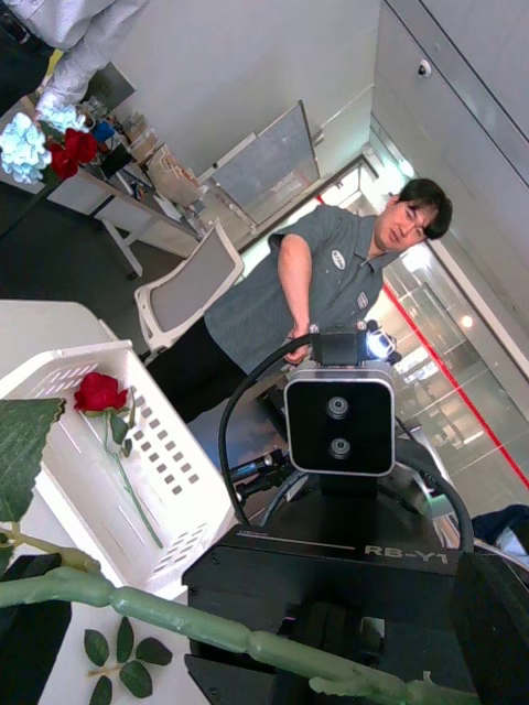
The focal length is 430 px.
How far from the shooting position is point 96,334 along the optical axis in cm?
96.5

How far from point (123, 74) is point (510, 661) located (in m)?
2.749

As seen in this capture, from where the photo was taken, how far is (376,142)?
504.8 cm

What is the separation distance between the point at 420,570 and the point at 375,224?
1280mm

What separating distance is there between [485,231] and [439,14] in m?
1.937

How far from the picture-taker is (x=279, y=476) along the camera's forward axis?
123.8 cm

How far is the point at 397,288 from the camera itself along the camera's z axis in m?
5.451

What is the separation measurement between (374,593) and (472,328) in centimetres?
571.7

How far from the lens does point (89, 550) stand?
1.829 feet

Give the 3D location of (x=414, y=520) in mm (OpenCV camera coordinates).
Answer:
(72, 79, 203)

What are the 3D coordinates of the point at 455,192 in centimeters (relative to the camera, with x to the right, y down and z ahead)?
(183.8, -152.9, 407.7)

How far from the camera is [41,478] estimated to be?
561 millimetres

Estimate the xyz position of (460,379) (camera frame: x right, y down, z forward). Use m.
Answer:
(2.476, 0.335, 5.389)

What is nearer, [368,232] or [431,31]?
[368,232]

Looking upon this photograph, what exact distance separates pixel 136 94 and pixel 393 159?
338.8 centimetres

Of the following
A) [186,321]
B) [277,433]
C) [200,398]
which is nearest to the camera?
[200,398]

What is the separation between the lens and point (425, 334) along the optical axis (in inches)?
213.41

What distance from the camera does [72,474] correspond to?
2.113 ft

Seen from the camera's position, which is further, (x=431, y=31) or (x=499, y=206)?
(x=499, y=206)

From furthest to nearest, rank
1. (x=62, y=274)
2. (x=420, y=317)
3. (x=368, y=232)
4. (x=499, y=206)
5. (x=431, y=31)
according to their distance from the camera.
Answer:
(x=420, y=317) > (x=499, y=206) > (x=431, y=31) > (x=62, y=274) > (x=368, y=232)

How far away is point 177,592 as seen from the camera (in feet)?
1.850

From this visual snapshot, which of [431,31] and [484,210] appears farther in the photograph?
[484,210]

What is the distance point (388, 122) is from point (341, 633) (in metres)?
5.044
